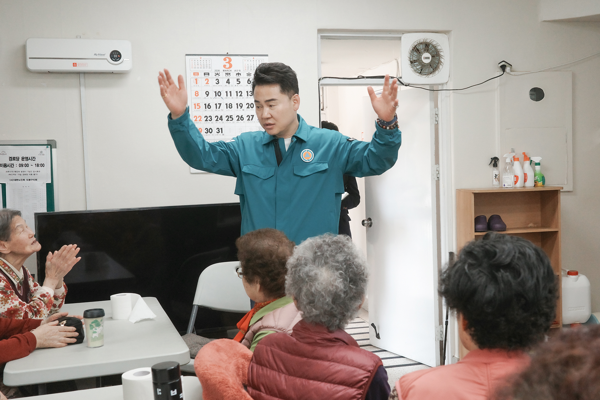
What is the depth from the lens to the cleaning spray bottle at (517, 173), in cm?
470.0
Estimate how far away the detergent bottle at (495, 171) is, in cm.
470.6
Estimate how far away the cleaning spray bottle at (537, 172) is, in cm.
473.5
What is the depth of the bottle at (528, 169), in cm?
471.8
